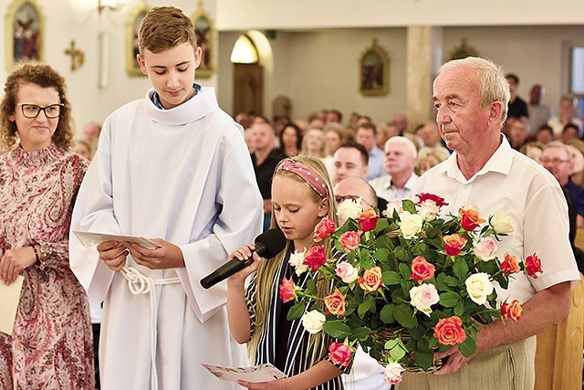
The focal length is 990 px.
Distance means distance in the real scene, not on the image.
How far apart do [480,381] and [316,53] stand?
20961 millimetres

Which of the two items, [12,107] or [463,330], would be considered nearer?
[463,330]

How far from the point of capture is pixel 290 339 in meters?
3.29

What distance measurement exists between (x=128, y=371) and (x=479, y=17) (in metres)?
15.2

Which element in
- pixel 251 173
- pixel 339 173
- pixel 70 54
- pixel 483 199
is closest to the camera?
pixel 483 199

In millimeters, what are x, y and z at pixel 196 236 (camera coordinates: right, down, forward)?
(-339, 146, 3531)

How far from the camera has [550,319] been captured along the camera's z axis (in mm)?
2895

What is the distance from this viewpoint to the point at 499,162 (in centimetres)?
301

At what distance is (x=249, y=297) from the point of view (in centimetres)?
342

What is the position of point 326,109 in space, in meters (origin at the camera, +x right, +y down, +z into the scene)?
(0.82, -2.04, 23.67)

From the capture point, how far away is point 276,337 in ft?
10.9

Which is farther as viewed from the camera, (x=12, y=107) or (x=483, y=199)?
(x=12, y=107)

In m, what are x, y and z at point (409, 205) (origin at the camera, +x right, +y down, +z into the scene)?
(0.33, 0.03, 2.79)

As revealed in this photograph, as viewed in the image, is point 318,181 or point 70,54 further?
point 70,54

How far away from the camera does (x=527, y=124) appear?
18000 mm

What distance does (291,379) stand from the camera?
10.2 feet

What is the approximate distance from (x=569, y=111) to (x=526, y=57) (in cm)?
302

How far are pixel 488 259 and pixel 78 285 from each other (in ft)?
6.27

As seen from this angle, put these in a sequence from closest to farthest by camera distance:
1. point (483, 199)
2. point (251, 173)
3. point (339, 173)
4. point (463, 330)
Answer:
point (463, 330) → point (483, 199) → point (251, 173) → point (339, 173)

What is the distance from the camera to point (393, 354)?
259cm

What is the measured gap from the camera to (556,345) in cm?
407

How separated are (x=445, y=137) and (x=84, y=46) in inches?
529

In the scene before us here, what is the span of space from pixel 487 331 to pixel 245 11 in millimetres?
17302
